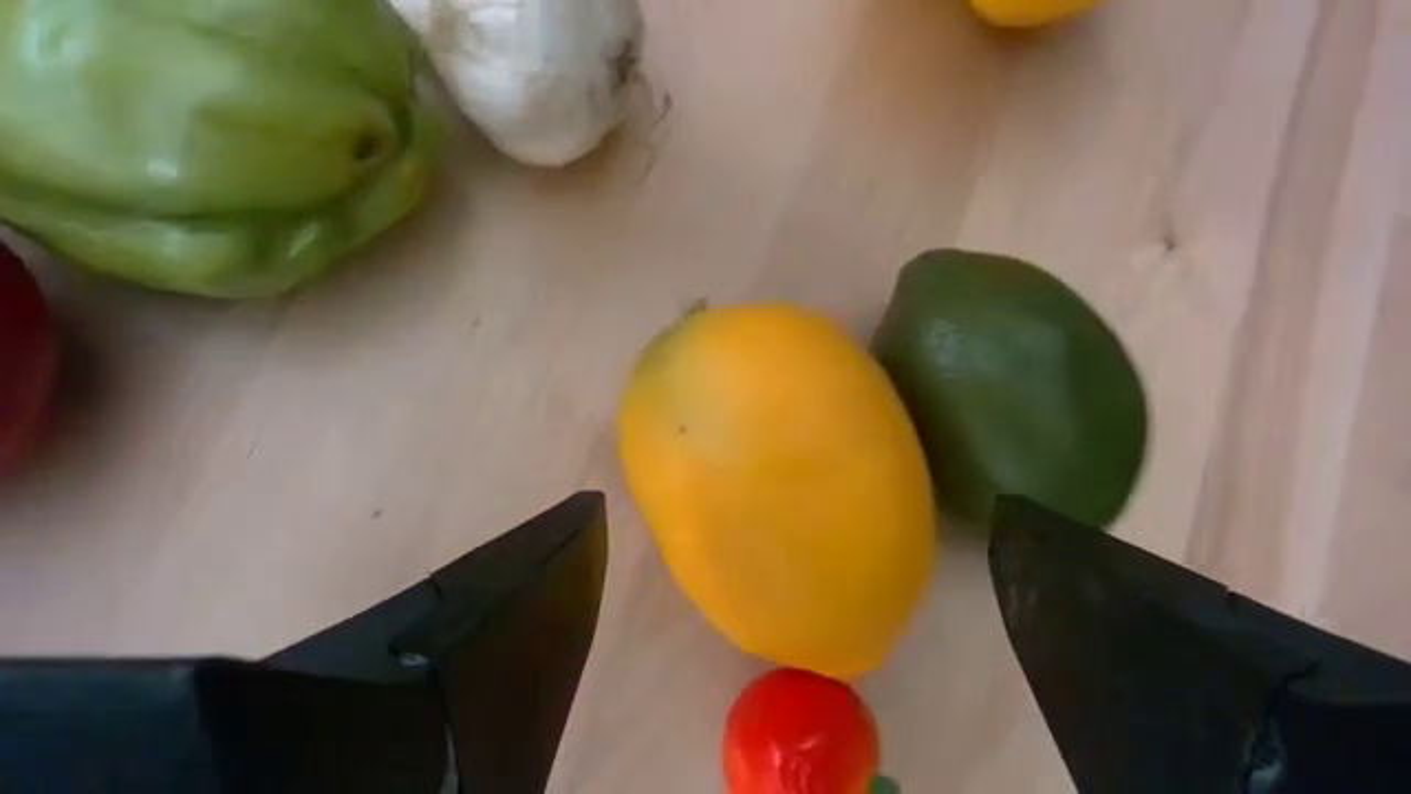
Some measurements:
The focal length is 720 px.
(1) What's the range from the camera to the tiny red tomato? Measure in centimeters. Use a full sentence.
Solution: Measured from the camera, the tiny red tomato is 13.9cm away.
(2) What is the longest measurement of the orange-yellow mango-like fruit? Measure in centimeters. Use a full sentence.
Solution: End to end, the orange-yellow mango-like fruit spans about 7.6cm.
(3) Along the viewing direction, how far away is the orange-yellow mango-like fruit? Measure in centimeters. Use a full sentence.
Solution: The distance from the camera to the orange-yellow mango-like fruit is 11.9cm.
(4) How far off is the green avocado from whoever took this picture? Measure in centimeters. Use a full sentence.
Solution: From the viewpoint of this photo, the green avocado is 13.9cm away.
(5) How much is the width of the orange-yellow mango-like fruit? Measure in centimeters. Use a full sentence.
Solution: The width across the orange-yellow mango-like fruit works out to 5.2cm.
